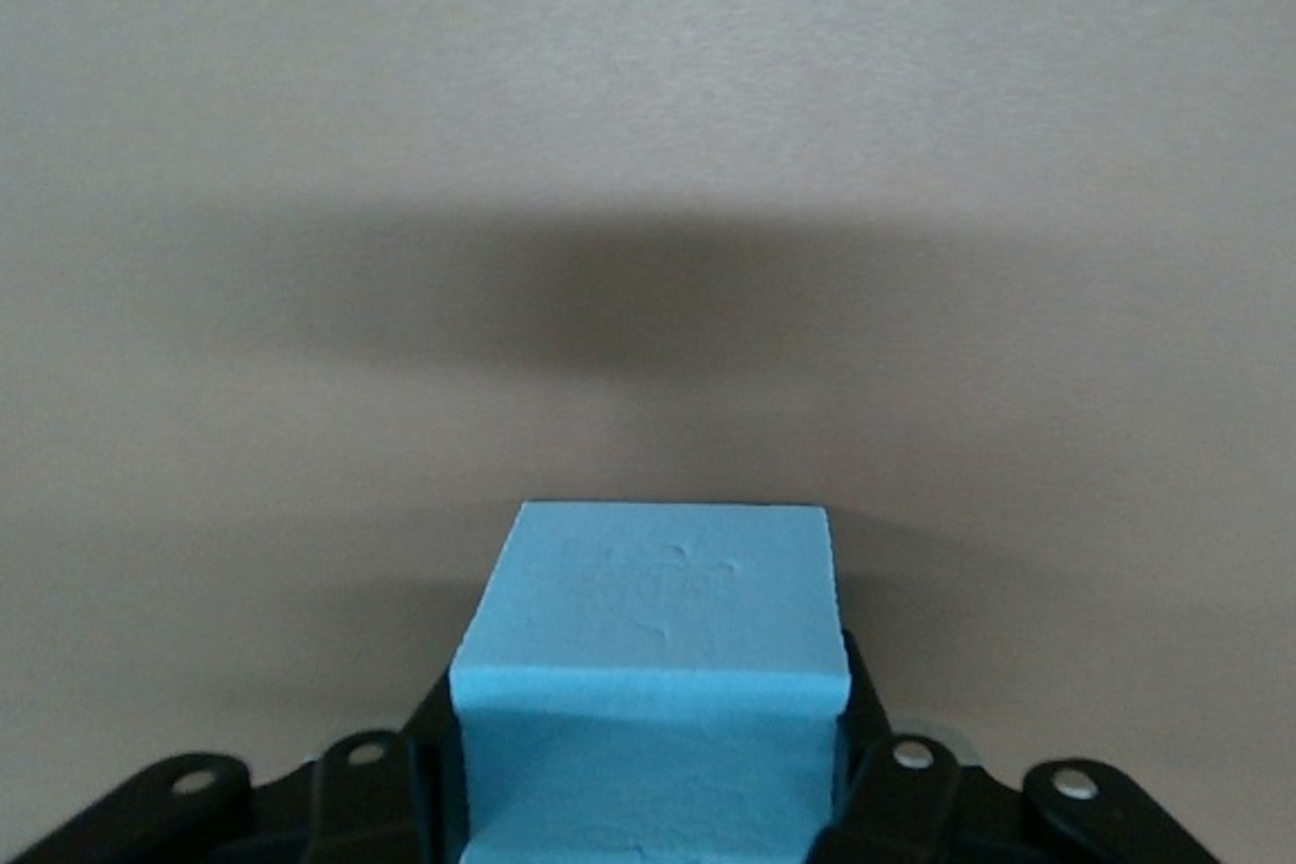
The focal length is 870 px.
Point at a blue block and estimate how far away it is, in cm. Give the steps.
Pixel: (652, 670)
Edge pixels: (453, 686), (847, 686)
Size in pixels = 847 - 453 = 394 px
Actual size: about 5.6 cm
Depth = focal length * actual size / size in pixels = 870 * 5.6 / 394 = 12.4 cm
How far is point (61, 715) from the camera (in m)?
0.178
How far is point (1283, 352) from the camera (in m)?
0.163
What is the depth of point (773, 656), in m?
0.127
